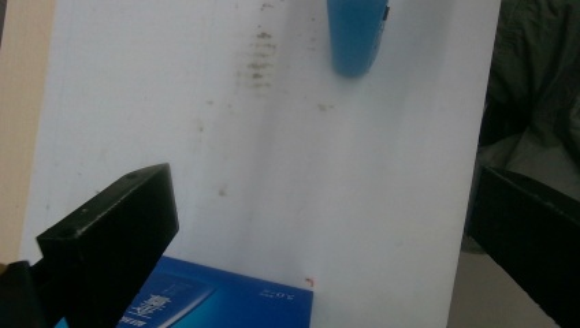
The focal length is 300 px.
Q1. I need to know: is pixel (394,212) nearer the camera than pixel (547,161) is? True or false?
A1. true

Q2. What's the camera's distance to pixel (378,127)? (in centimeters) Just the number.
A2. 31.1

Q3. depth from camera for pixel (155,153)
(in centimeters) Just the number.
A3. 34.2

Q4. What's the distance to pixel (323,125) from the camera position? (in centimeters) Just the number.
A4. 31.8

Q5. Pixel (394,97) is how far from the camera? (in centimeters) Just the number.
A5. 30.9

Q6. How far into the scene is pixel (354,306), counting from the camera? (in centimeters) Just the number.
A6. 31.2

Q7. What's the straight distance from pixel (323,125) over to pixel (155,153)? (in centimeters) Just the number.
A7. 19.5

